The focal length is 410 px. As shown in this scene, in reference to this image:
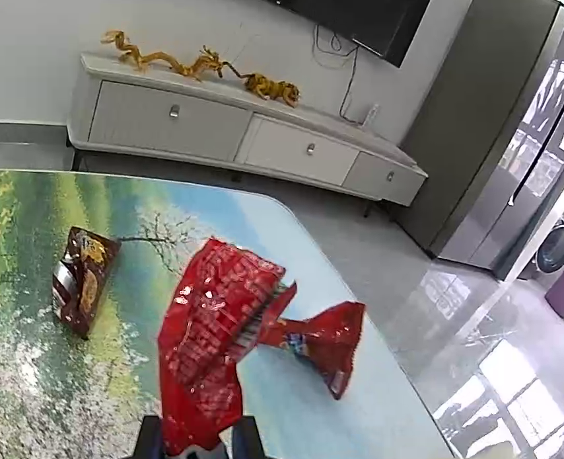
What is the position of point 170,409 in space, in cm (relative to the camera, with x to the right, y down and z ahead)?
(-2.8, 4.7, 9.5)

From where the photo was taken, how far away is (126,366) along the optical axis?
243 mm

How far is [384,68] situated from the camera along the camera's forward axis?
204.4cm

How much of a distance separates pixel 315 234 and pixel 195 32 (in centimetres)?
97.7

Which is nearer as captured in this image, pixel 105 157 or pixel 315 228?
pixel 105 157

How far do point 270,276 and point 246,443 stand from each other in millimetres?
48

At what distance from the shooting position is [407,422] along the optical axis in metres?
0.322

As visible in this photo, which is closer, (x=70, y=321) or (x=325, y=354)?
(x=70, y=321)

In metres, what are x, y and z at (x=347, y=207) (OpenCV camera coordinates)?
(0.362, -0.129, 2.224)

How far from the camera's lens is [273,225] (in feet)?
1.680

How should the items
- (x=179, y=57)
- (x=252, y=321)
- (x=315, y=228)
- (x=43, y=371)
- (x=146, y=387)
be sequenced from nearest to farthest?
(x=252, y=321)
(x=43, y=371)
(x=146, y=387)
(x=179, y=57)
(x=315, y=228)

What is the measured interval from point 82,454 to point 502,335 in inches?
88.18

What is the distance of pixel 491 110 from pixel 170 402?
2.314 meters

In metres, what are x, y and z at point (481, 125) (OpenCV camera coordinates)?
(1.101, -0.609, 1.992)

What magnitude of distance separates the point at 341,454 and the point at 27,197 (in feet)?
1.221

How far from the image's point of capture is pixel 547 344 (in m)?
2.329

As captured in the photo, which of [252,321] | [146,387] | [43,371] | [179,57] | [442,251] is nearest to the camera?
[252,321]

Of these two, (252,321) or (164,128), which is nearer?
(252,321)

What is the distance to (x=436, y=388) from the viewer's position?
1.236 m

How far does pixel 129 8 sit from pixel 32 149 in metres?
0.672

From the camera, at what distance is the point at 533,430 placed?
4.439ft

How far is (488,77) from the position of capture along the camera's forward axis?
1.951 meters

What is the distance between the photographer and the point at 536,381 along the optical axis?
1747 millimetres
